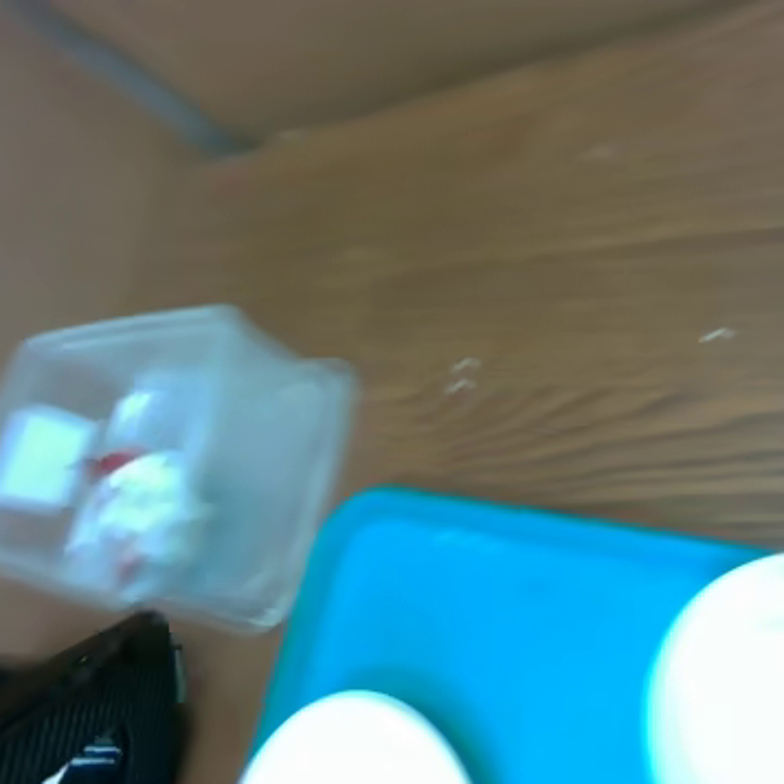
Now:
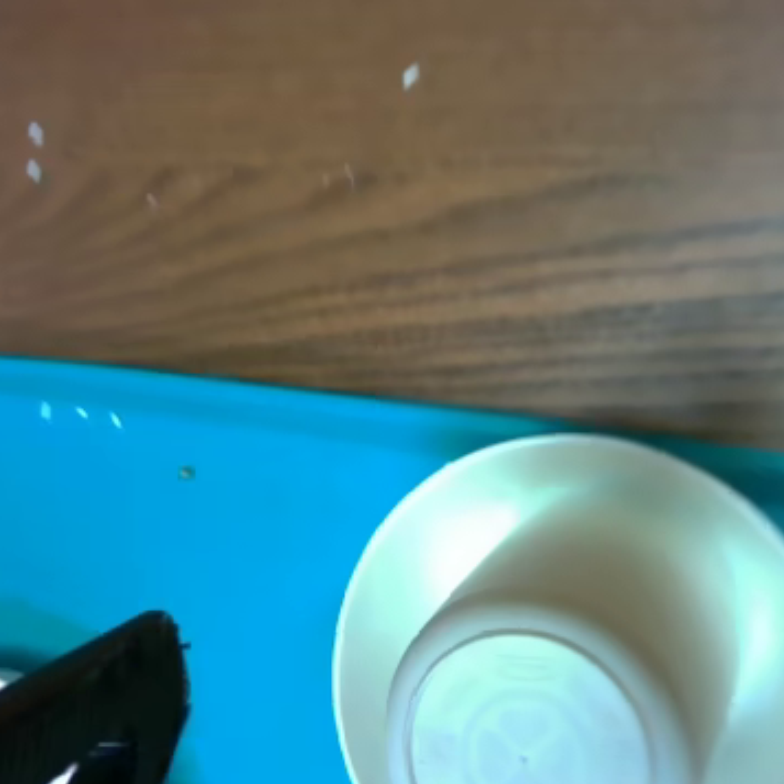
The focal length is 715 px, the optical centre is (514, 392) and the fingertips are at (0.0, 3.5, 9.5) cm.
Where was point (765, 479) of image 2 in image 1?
out of view
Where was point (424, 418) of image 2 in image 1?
[715, 552]
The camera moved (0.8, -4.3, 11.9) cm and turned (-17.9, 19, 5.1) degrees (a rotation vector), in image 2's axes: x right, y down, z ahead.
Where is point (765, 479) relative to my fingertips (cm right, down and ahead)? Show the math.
Same point in image 1: out of view, so can't triangulate
Depth by eye ≈ 18.5 cm
Right of the camera = (x - centre x) × depth / focal length = (765 - 514) × 18.5 / 715 = 6.5 cm
Down from the camera = (y - centre y) × depth / focal length = (479 - 392) × 18.5 / 715 = 2.3 cm
Offset = (right, down, depth) - fingertips = (6.5, 2.3, 18.5) - (0.0, 3.5, 9.5) = (6.5, -1.2, 9.0) cm
Between the fingers? no
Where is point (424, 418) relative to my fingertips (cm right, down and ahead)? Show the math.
Same point in image 1: (715, 552)
Lens distortion: small
Without the rotation = (715, 552) rotated by (17.9, -19, -5.1) degrees = (473, 315)
Disparity in y = 315 - 418 = -103 px
Pixels from centre = 315 - 392 = -77 px
Depth = (focal length × move down - pixels from centre × move ahead) / disparity = (715 × (-4.3) - (-77) × 11.9) / (-103) = (-3074.5 - (-916.3)) / (-103) = -2158.2 / (-103) = 21.0 cm
Right of the camera = (x - centre x) × depth / focal length = (424 - 514) × 21.0 / 715 = -2.6 cm
Down from the camera = (y - centre y) × depth / focal length = (418 - 392) × 21.0 / 715 = 0.8 cm
Offset = (right, down, depth) - fingertips = (-2.6, 0.8, 21.0) - (0.0, 3.5, 9.5) = (-2.6, -2.7, 11.5) cm
Between the fingers? no
